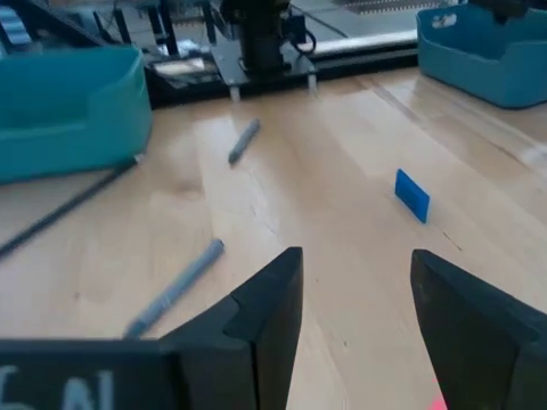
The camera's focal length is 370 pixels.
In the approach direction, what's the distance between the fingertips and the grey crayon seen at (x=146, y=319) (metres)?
0.086 m
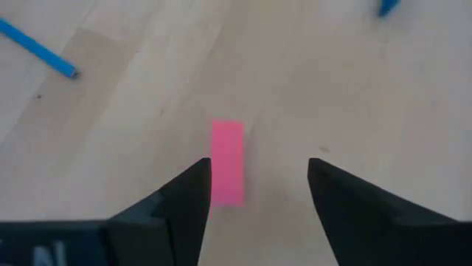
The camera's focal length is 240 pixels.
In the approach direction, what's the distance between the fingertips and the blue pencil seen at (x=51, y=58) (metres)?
0.067 m
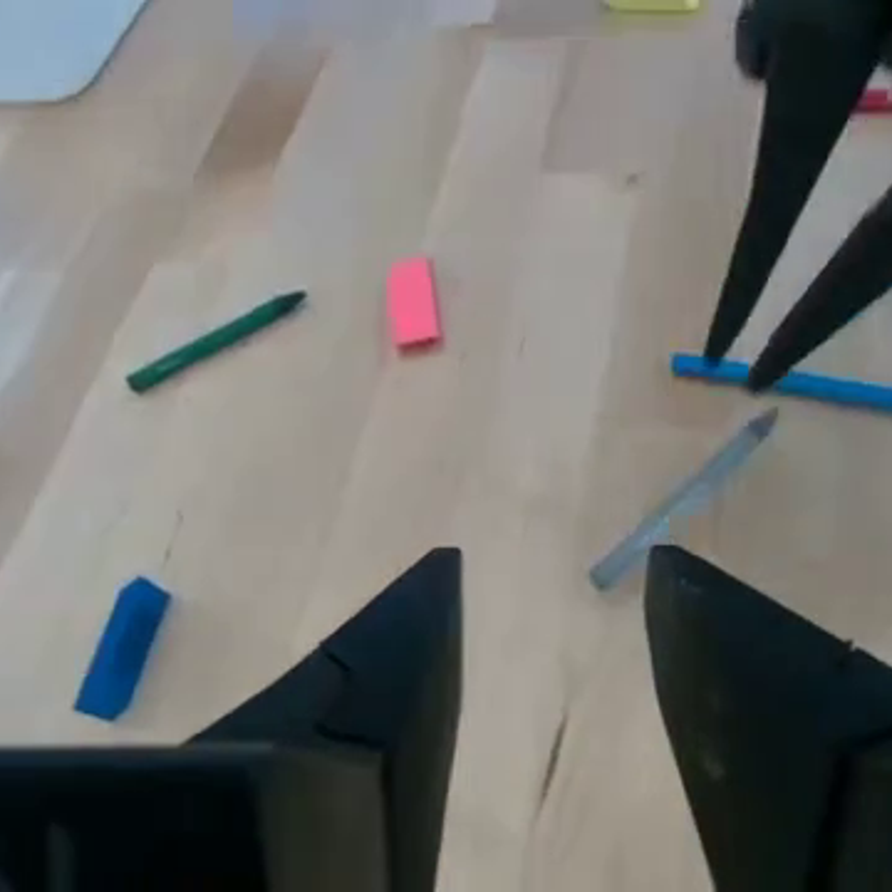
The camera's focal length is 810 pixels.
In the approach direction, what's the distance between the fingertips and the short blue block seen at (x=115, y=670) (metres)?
0.142 m
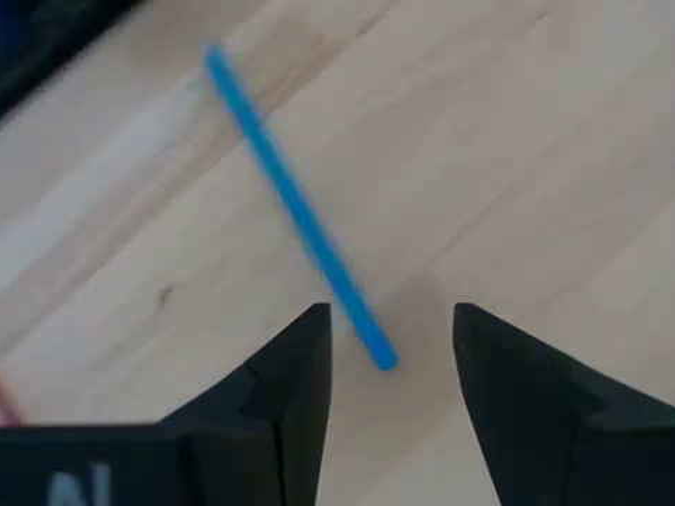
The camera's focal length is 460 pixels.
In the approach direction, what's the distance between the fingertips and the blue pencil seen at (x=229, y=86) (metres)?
0.120 m
